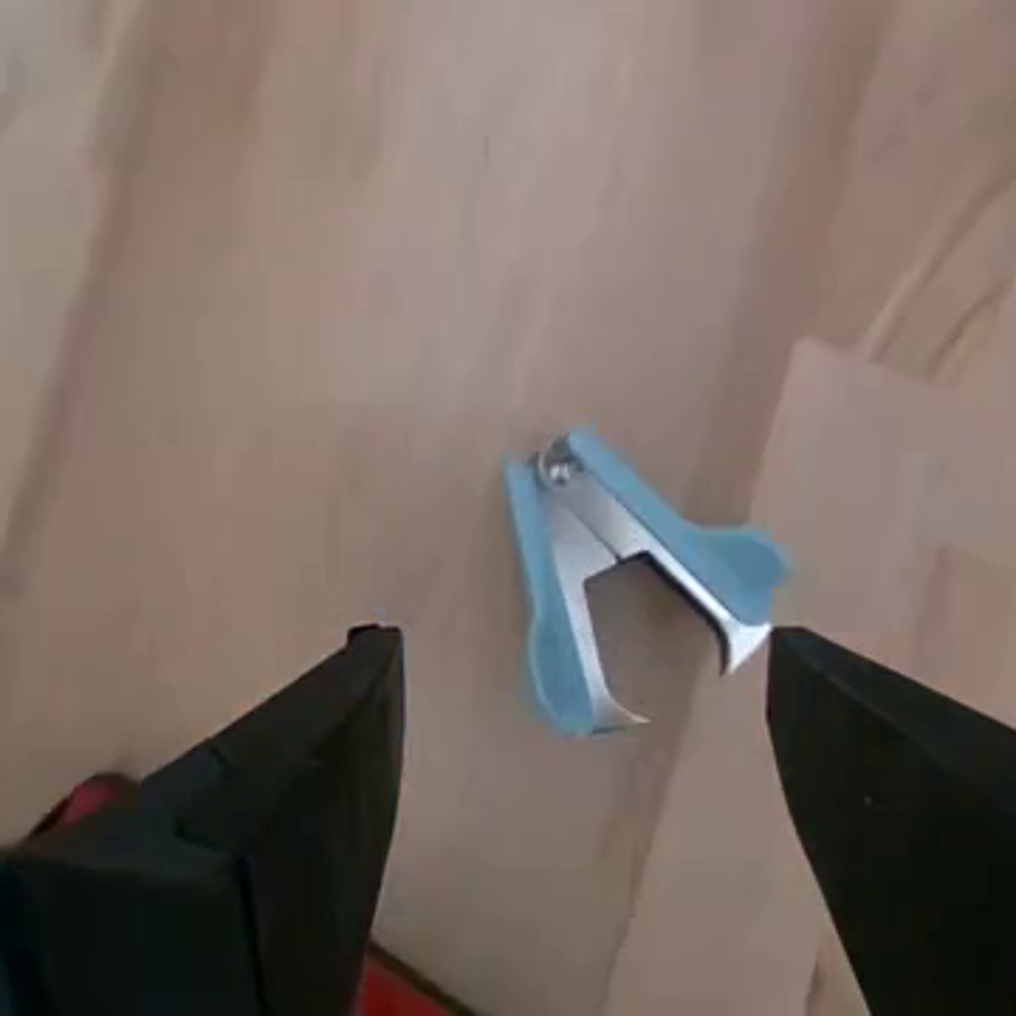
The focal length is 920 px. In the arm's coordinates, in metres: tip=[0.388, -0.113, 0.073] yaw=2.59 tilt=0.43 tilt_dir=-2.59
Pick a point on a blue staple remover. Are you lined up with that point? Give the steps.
Blue staple remover: at (594, 515)
Where the gripper would land: (484, 624)
Gap right in the picture ≈ 0.018 m
Gap up in the picture ≈ 0.022 m
Picture right, in the arm's axes = (cos(yaw), sin(yaw)) = (cos(2.59), sin(2.59)) = (-0.852, 0.524)
Picture up, in the arm's axes = (-sin(yaw), cos(yaw)) = (-0.524, -0.852)
Move = gap right · picture right + gap up · picture up = 0.018 · (-0.852, 0.524) + 0.022 · (-0.524, -0.852) = (-0.027, -0.009) m
Target = tip + move = (0.388, -0.113) + (-0.027, -0.009) = (0.361, -0.122) m
Distance to move = √((-0.027)² + (-0.009)²) = 0.028 m
Lined up (within 0.02 m)? 0.028 ≥ 0.02, so no
